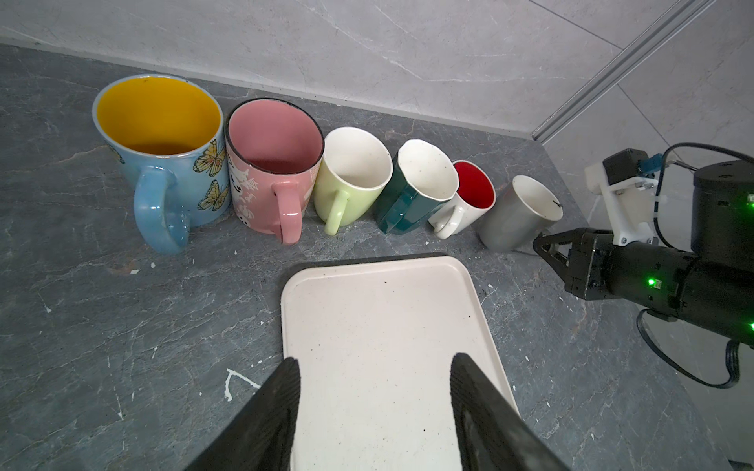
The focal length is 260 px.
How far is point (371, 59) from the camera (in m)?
0.459
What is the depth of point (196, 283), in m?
0.269
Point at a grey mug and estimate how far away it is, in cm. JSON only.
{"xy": [527, 210], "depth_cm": 35.5}
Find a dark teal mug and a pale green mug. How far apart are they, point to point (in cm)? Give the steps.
Dark teal mug: at (412, 208), depth ~ 31.5 cm
Pale green mug: at (354, 152), depth ~ 32.3 cm
Difference across the image ~ 9.5 cm
Depth difference = 32.3 - 31.5 = 0.8 cm
Distance = sqrt(difference across the image**2 + depth difference**2) = sqrt(9.5**2 + 0.8**2) = 9.5 cm
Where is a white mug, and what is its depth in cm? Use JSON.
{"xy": [459, 207], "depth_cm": 37.0}
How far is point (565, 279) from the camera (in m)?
0.313
